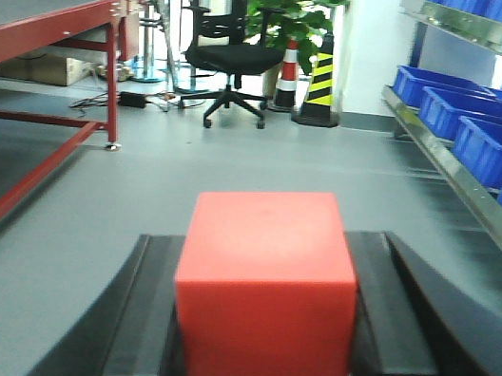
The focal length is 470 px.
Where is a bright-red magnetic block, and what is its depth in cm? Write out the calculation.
Location: (265, 275)
Edge pixels: (176, 286), (356, 286)
Size in pixels = 356 - 176 = 180 px
True size ≈ 3.2 cm
Depth = focal length × true size / size in pixels = 470 × 3.2 / 180 = 8.4 cm
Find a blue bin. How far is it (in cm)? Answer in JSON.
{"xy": [485, 144], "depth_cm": 169.4}
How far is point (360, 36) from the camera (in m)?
2.96
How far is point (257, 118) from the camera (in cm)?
318.7
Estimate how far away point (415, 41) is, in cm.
284.5
